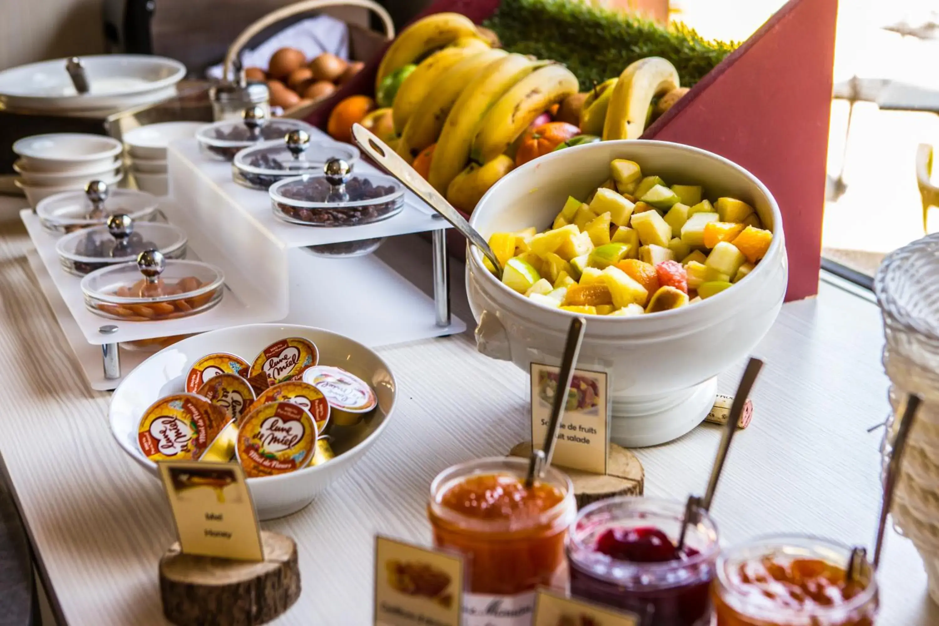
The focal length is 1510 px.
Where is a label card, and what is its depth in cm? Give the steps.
Position in the image: (575, 418)
Endpoints: (550, 365), (595, 473)
Size in pixels = sqrt((595 - 550)^2 + (473 - 365)^2) = 117 px
Physical size ≈ 8.8 cm
Depth = focal length * physical size / size in pixels = 1510 * 8.8 / 117 = 113.6 cm
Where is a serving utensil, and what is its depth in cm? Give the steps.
Position in the image: (420, 188)
Endpoints: (352, 126), (500, 265)
Size in pixels = sqrt((500 - 352)^2 + (265 - 126)^2) = 203 px
Physical size ≈ 16.0 cm
Depth = focal length * physical size / size in pixels = 1510 * 16.0 / 203 = 119.0 cm
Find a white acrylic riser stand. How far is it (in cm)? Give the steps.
Position in the image: (257, 271)
Endpoints: (39, 275), (445, 268)
Size in pixels = sqrt((445 - 39)^2 + (275 - 268)^2) = 406 px
Physical size ≈ 40.0 cm
Depth = focal length * physical size / size in pixels = 1510 * 40.0 / 406 = 148.8 cm
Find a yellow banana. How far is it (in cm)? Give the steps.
Position in the image: (473, 115)
Endpoints: (429, 182), (515, 53)
Size in pixels = sqrt((515 - 429)^2 + (182 - 53)^2) = 155 px
Physical size ≈ 15.8 cm
Depth = focal length * physical size / size in pixels = 1510 * 15.8 / 155 = 153.9 cm
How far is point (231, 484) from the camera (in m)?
1.044
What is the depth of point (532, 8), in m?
1.822
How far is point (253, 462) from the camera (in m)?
1.124
